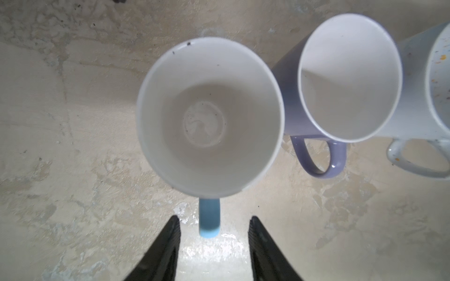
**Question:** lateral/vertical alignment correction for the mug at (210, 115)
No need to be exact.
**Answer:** left: 1 centimeter, then up: 2 centimeters

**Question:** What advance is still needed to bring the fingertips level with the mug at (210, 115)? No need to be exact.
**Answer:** 12 centimeters

